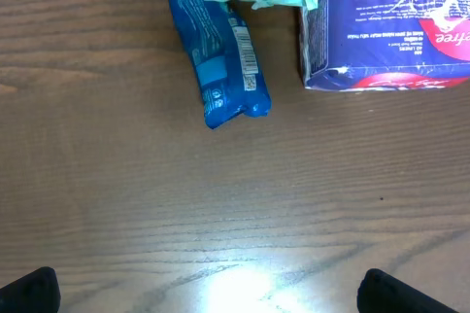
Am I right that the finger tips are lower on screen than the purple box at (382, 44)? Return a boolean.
True
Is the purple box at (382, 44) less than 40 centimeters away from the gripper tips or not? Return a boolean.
True
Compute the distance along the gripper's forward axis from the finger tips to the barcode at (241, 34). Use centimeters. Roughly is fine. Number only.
18
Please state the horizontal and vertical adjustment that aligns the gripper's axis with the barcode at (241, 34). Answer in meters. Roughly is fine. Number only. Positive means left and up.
(-0.03, 0.06)
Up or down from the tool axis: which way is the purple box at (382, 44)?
up
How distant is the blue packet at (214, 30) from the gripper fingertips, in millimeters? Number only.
197
